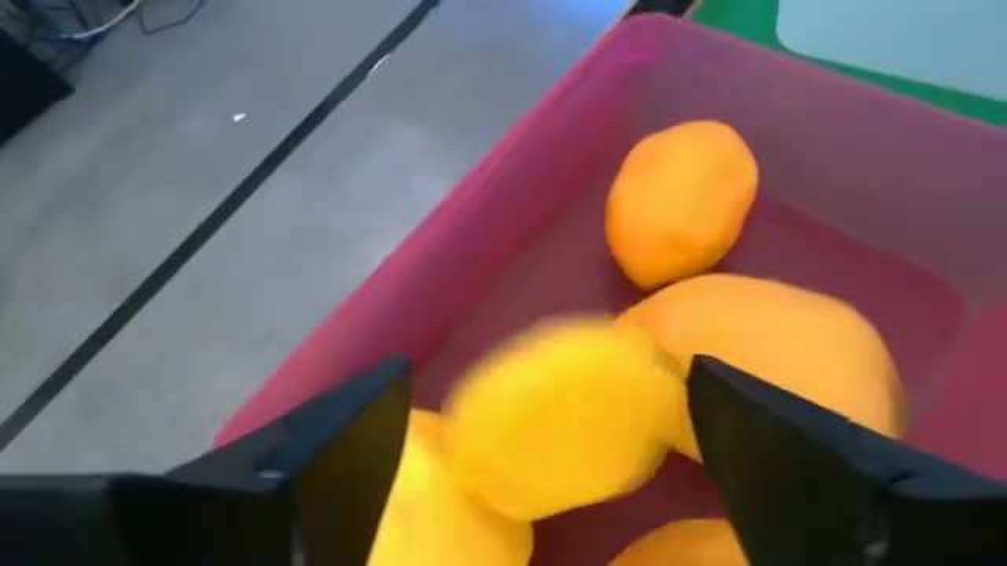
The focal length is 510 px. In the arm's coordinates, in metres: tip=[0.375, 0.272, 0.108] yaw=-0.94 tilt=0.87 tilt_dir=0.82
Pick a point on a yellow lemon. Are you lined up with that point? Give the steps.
Yellow lemon: at (568, 417)
Spot straight below the gripper: (573, 415)
Offset right in the image ≈ -0.001 m
Offset up in the image ≈ 0.001 m
Image right, in the arm's axes = (cos(yaw), sin(yaw)) = (cos(-0.94), sin(-0.94)) = (0.590, -0.808)
Image up, in the arm's axes = (-sin(yaw), cos(yaw)) = (0.808, 0.590)
Move = offset right * image right + offset up * image up = -0.001 * (0.590, -0.808) + 0.001 * (0.808, 0.590) = (0.000, 0.001) m
Target = tip + move = (0.375, 0.272) + (0.000, 0.001) = (0.375, 0.273) m
Distance to move = sqrt(0.000^2 + 0.001^2) = 0.001 m
Lined up (within 0.02 m)? 0.001 < 0.02, so yes
